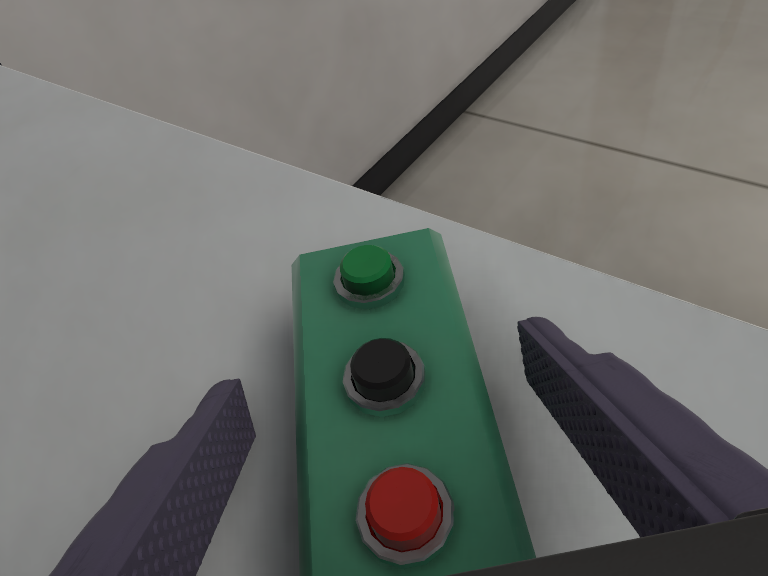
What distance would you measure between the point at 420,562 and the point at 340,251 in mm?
127

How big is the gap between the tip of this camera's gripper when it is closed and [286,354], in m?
0.08

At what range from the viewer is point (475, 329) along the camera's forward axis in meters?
0.26

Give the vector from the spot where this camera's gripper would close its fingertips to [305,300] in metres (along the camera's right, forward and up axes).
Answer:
(-0.031, 0.014, 0.029)

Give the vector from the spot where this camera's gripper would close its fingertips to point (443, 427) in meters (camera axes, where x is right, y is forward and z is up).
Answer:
(0.019, -0.030, -0.010)

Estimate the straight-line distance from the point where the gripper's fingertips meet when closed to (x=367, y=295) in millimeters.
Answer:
32

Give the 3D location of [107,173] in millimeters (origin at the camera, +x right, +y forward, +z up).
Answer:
(-197, 397, 82)

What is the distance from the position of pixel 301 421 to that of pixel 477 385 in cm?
6.0

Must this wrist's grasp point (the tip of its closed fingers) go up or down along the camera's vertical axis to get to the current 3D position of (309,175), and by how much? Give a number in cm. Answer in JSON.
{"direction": "up", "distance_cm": 10.6}

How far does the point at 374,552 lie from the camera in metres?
0.15

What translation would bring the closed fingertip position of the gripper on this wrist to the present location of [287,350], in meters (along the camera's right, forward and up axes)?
(-0.047, 0.063, 0.004)

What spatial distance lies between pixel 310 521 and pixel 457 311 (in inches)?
3.51

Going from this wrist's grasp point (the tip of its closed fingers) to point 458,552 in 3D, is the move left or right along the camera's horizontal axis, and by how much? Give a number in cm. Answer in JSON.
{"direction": "right", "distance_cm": 2.0}

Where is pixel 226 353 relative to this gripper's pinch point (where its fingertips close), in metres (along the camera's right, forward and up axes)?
(-0.077, 0.067, 0.002)

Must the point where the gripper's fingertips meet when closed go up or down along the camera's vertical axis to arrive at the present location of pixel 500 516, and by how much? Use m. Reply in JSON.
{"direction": "down", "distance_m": 0.030}

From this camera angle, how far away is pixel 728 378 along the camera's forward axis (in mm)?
224

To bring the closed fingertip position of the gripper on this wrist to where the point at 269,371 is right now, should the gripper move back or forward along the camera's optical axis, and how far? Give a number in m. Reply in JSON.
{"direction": "forward", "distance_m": 0.056}

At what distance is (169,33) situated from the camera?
92.4 cm

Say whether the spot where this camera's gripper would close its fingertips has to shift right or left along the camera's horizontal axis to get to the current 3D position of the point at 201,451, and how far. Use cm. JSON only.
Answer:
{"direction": "left", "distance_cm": 5.1}

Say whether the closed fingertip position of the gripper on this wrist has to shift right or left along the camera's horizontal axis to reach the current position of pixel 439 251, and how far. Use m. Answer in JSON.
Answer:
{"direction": "right", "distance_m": 0.023}
